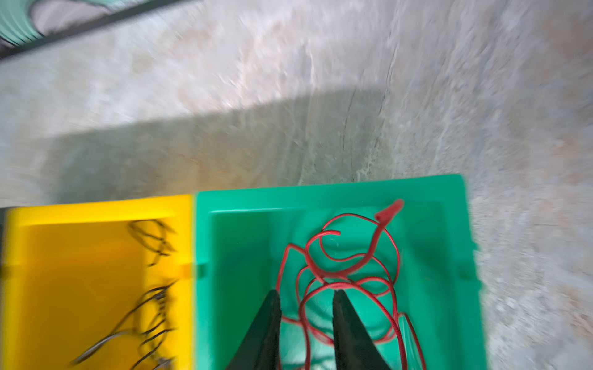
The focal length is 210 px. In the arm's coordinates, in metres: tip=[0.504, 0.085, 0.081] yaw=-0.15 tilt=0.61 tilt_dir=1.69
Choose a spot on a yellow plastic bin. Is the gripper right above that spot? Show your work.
Yellow plastic bin: pixel (77, 273)
Where the gripper would land: (319, 262)
Error right in the image ≈ -0.167 m
Error up in the image ≈ -0.003 m
Image right, in the arm's axes = (cos(yaw), sin(yaw)) = (cos(-0.15), sin(-0.15)) = (0.989, -0.149)
Image up, in the arm's axes = (-sin(yaw), cos(yaw)) = (0.149, 0.989)
Move = error right × image right + error up × image up = -0.167 × (0.989, -0.149) + (-0.003) × (0.149, 0.989) = (-0.166, 0.022) m
Goal = tip + move = (0.504, 0.085) + (-0.166, 0.022) = (0.338, 0.107) m
Distance to move = √((-0.166)² + 0.022²) = 0.167 m
Lined up (within 0.02 m)? 0.167 ≥ 0.02, so no
